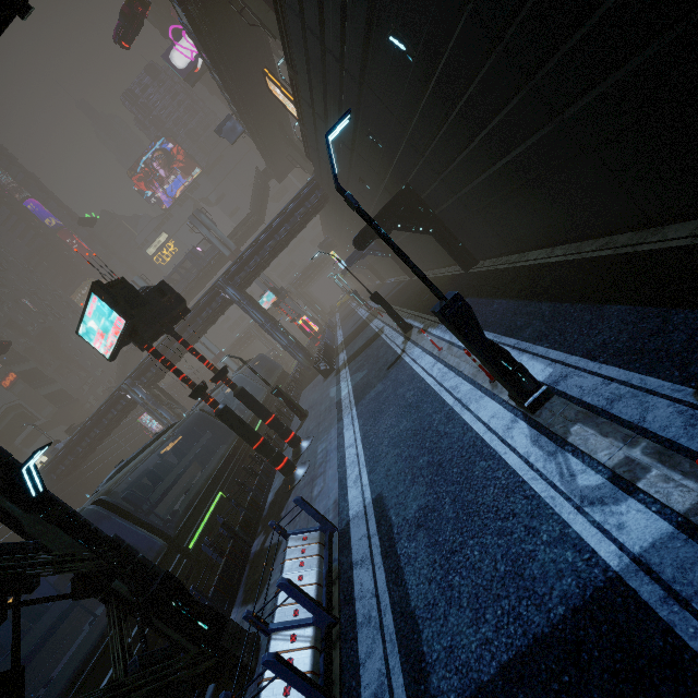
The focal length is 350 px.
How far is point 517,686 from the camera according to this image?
3414mm

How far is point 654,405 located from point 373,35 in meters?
11.6

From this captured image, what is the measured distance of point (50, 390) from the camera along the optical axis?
64.9 metres

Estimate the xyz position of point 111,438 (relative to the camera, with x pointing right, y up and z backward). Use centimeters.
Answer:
(-3031, -1150, -4459)

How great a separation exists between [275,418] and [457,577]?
11595 mm

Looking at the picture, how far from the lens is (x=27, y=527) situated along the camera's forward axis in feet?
21.2

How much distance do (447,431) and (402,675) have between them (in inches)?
170

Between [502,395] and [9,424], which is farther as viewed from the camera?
[9,424]

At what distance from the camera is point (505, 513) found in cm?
500

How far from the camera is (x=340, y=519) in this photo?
8.43 meters

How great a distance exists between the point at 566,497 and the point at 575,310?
14.8 feet

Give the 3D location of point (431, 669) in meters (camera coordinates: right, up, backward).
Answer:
(0.98, -3.82, -4.17)

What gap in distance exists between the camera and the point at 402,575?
5.61 m

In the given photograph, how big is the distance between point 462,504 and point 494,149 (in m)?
8.99

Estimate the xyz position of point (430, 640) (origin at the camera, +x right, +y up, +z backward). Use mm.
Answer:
(1034, -3713, -4441)

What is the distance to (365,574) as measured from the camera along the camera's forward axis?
248 inches

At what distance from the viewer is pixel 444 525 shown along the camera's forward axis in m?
5.73

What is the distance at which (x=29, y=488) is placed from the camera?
6.06m

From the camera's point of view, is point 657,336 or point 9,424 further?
point 9,424

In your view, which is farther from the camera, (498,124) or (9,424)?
(9,424)

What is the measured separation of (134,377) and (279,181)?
40.0 meters

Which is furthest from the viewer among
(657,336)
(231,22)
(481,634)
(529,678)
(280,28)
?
(231,22)

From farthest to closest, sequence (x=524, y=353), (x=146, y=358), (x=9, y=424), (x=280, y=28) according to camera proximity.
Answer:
(x=9, y=424) → (x=146, y=358) → (x=280, y=28) → (x=524, y=353)
